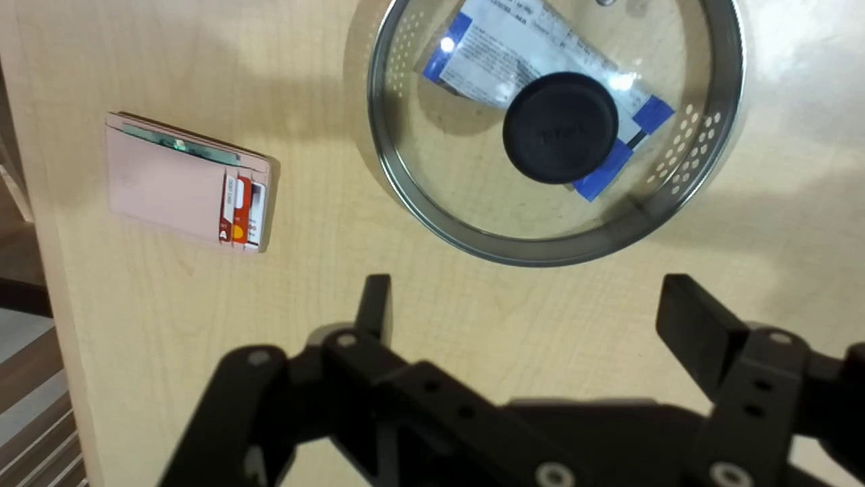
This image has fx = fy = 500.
Is this statement true or false: the pink wallet is not to the right of the round black knob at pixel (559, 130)?
true

Moving at the same steady speed straight from the camera, which could the gripper reach last, the round black knob or the pink wallet?
the pink wallet

Imagine a barrier running down the right edge of the frame. Which would be nearer to it sideways, the round black knob or the pink wallet?
the round black knob

Consider two claims. First: the round black knob is farther from the lens than the pink wallet. Second: the pink wallet is farther from the lens than the round black knob. Which one is wrong, the second claim or the first claim?
the first claim

